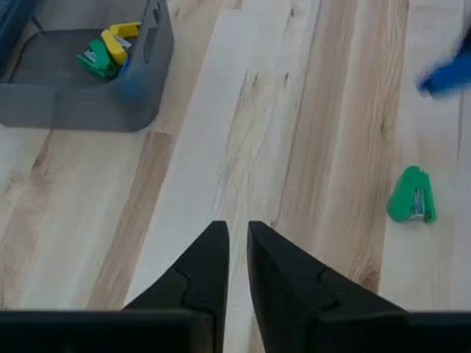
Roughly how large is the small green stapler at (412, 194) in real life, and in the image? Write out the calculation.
Real span ≈ 3.8 cm
Endpoints: (412, 165), (412, 220)
Span in pixels = 220 − 165 = 55 px
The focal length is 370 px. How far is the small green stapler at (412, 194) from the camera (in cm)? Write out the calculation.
Distance from the camera = focal length × real span ÷ span in pixels = 370 × 3.8 ÷ 55 = 25.6 cm
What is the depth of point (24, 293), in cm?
29.8
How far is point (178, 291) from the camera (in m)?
0.06
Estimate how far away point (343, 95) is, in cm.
31.0
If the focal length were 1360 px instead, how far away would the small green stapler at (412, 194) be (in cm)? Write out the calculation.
Distance from the camera = focal length × real span ÷ span in pixels = 1360 × 3.8 ÷ 55 = 94.0 cm
